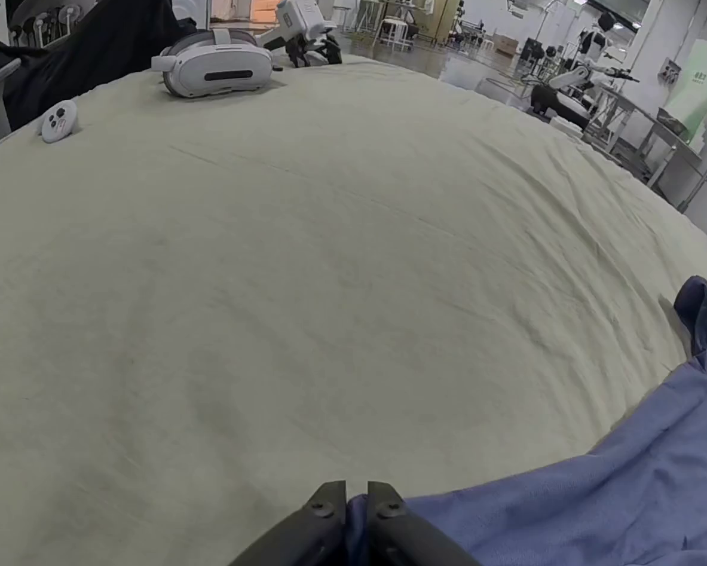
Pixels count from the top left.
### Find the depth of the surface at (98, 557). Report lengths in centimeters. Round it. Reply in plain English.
The distance between the lens and the surface at (98, 557) is 9 centimeters.

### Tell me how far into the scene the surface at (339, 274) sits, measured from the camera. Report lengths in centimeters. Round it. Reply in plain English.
The distance from the camera to the surface at (339, 274) is 23 centimeters.

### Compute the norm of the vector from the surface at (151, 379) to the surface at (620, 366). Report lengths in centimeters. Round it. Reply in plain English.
A straight line from the surface at (151, 379) to the surface at (620, 366) would be 34 centimeters long.

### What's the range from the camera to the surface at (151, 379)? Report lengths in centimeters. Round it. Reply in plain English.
The camera is separated from the surface at (151, 379) by 15 centimeters.

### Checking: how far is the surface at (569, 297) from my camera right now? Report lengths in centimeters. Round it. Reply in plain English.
The surface at (569, 297) is at a depth of 26 centimeters.

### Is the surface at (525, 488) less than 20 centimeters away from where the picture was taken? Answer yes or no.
yes

